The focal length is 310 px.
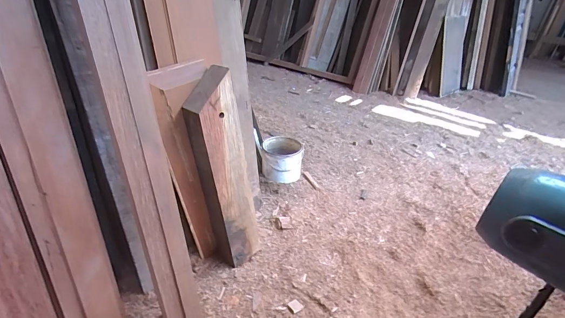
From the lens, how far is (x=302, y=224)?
3.858ft

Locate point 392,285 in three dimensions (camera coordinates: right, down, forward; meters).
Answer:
(0.343, 0.396, 0.966)

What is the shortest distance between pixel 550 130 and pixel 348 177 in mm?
1639

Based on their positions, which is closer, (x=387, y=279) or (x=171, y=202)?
(x=171, y=202)

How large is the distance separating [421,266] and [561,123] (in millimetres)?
2027

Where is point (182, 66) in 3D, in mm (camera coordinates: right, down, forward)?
(-243, -226, 754)

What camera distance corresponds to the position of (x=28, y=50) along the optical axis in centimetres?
49.9

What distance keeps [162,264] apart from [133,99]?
33.9 centimetres

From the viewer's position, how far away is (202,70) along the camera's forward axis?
791mm

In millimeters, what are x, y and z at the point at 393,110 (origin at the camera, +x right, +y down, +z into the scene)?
(867, -378, 2416)

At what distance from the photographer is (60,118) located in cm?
54.9

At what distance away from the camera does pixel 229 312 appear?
0.84 m

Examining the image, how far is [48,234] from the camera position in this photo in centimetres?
59.4

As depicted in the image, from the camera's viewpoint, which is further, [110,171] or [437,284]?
[437,284]

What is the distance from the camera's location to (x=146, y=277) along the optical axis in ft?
2.76

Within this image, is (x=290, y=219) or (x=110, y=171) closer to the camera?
(x=110, y=171)

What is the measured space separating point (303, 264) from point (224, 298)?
27.9 centimetres

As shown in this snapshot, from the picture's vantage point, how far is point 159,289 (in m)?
0.67

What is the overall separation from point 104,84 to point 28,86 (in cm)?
12.7

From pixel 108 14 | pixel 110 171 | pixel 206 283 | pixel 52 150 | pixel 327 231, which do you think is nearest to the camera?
pixel 108 14

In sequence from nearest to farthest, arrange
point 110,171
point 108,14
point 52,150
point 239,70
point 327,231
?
point 108,14 < point 52,150 < point 110,171 < point 239,70 < point 327,231

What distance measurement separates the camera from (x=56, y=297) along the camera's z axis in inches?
24.45

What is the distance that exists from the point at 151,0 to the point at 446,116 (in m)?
2.30
